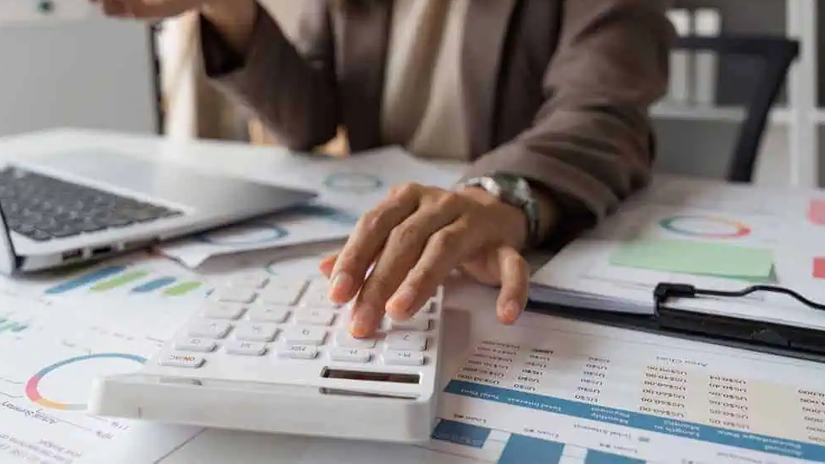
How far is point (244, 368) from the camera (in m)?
0.34
